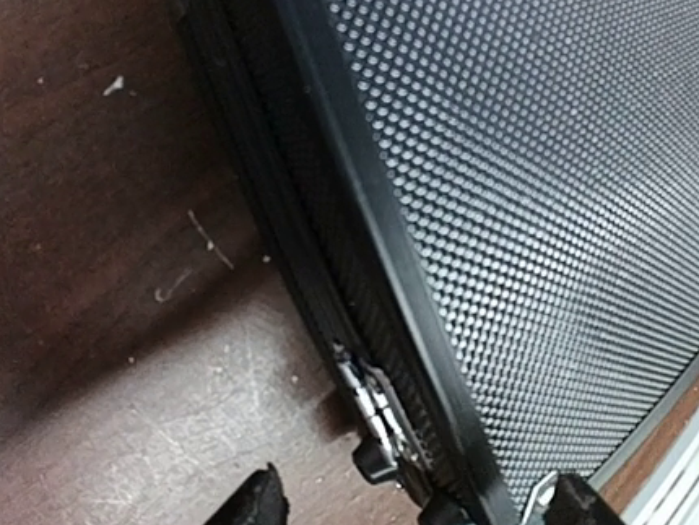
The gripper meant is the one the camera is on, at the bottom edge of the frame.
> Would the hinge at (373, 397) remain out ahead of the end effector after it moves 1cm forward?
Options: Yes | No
Yes
